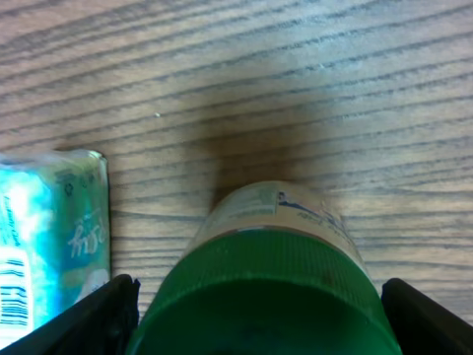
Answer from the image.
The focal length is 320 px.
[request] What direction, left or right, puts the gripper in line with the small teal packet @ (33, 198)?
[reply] left
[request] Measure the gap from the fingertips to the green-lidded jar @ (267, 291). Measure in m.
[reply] ~0.033 m
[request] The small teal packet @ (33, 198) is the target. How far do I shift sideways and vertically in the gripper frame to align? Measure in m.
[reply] 0.075 m to the left and 0.022 m up
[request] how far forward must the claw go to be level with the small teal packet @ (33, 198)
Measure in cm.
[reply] ~1.7 cm
